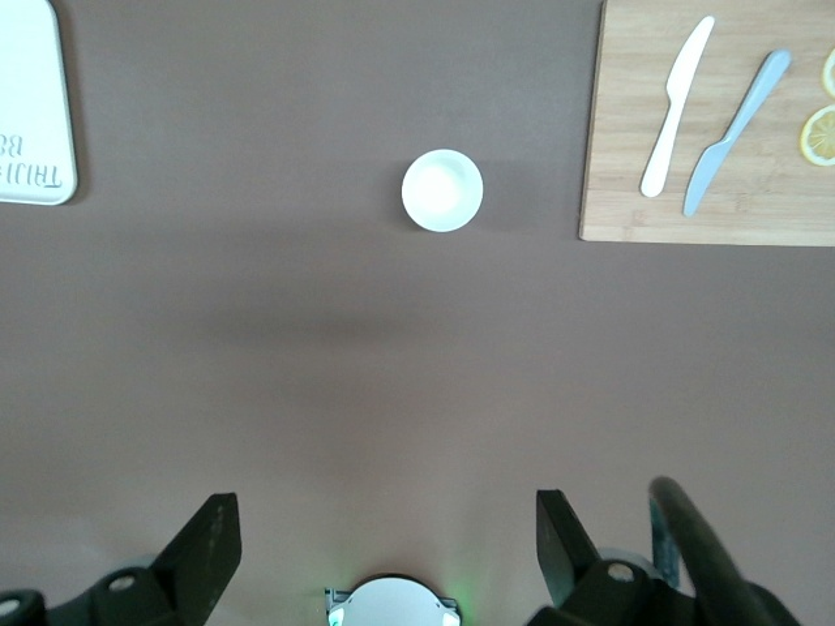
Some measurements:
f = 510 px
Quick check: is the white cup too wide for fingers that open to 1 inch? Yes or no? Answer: Yes.
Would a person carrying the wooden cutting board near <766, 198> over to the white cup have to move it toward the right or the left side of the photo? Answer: Left.
